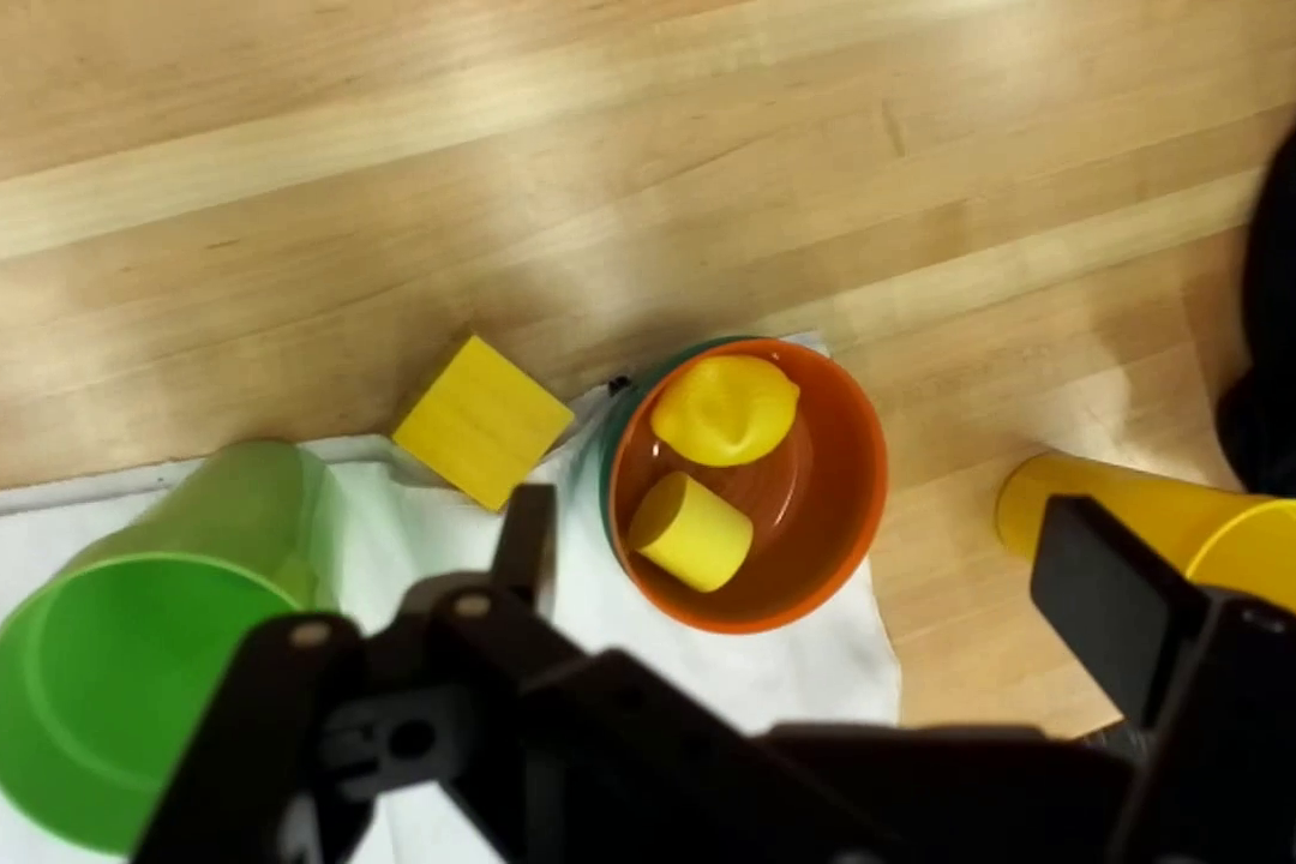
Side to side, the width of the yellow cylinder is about 50 mm.
